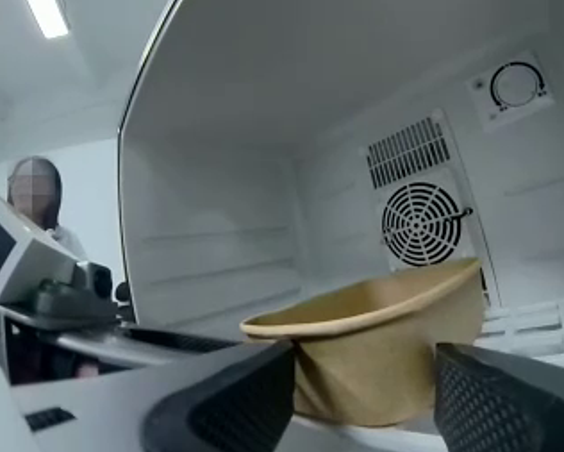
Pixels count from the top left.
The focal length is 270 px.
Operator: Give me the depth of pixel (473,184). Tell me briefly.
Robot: 7.4 in, roughly.
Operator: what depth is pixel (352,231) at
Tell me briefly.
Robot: Estimated at 11.8 in.
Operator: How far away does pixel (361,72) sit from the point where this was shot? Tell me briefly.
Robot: Depth: 8.1 in.
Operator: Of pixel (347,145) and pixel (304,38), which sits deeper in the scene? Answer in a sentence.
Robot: That would be pixel (347,145).
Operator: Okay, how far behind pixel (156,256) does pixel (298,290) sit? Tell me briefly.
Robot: By about 3.4 in.
